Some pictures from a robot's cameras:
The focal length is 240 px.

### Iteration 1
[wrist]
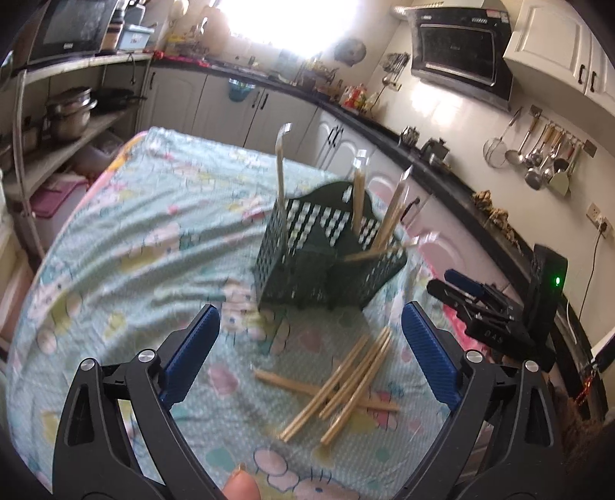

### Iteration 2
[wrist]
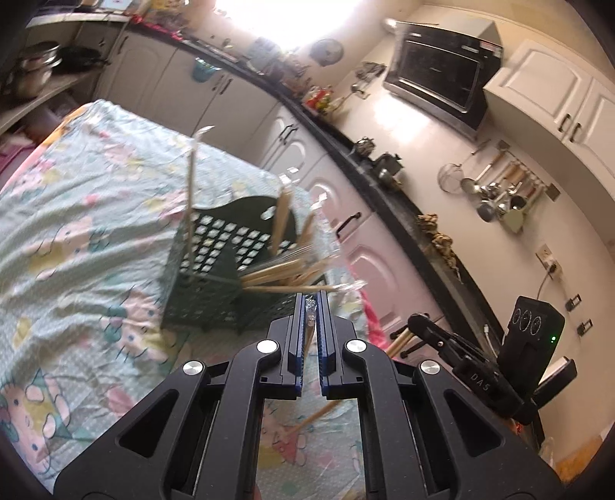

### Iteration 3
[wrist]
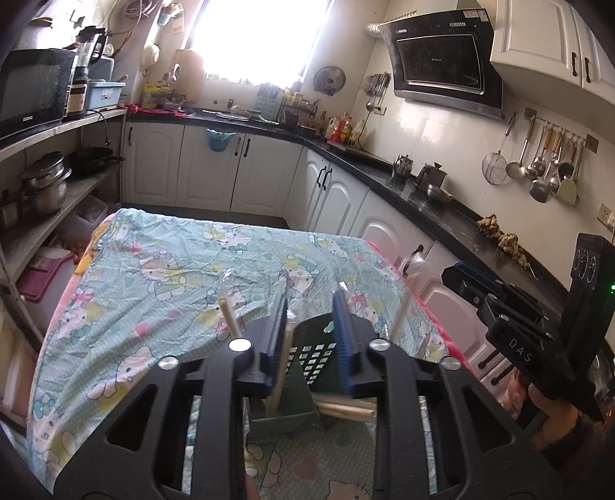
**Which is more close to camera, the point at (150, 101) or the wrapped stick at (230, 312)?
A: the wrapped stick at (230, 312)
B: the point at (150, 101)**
A: the wrapped stick at (230, 312)

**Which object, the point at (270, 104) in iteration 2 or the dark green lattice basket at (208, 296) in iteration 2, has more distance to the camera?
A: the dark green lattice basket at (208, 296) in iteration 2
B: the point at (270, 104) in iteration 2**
B: the point at (270, 104) in iteration 2

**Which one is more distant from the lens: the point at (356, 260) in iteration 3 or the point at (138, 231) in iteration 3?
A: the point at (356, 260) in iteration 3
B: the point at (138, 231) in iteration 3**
A: the point at (356, 260) in iteration 3

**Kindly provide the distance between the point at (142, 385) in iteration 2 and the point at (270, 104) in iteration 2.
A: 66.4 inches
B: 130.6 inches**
A: 66.4 inches

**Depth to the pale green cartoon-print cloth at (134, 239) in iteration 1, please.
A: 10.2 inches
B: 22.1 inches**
A: 10.2 inches

